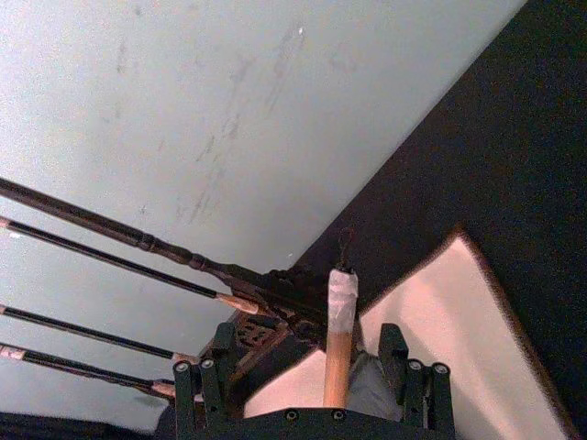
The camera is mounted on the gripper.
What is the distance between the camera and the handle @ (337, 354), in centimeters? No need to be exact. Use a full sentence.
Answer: The depth of the handle @ (337, 354) is 19 cm.
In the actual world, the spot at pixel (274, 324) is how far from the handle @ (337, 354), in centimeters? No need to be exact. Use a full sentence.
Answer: From the spot at pixel (274, 324) to the handle @ (337, 354) it is 16 cm.
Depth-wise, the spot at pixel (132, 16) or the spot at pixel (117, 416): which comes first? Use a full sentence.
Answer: Comparing the spot at pixel (132, 16) and the spot at pixel (117, 416), the smaller distance from the camera belongs to the spot at pixel (132, 16).
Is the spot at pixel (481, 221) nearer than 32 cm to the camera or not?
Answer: Yep.
